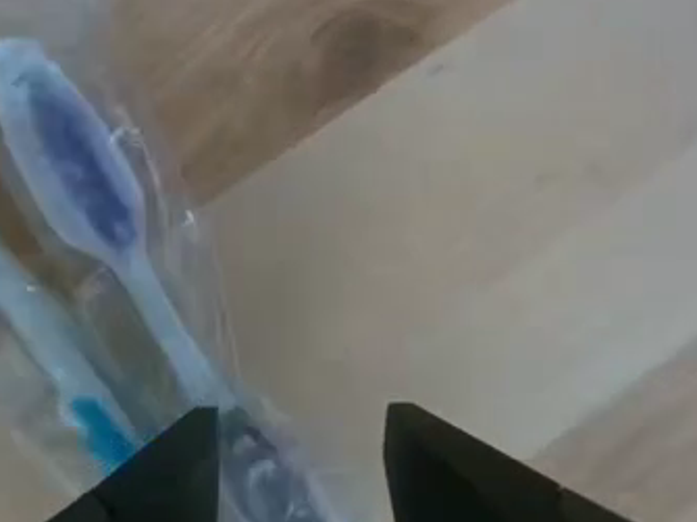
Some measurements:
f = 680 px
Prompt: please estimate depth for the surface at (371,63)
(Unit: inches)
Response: 4.4 inches.

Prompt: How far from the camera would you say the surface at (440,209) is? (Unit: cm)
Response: 12.5 centimetres.

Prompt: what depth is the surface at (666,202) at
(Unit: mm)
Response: 147 millimetres.

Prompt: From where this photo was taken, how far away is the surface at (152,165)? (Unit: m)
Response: 0.101 metres.

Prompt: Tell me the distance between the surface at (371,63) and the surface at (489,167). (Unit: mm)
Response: 30 millimetres.

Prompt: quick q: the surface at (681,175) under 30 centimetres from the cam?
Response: Yes.

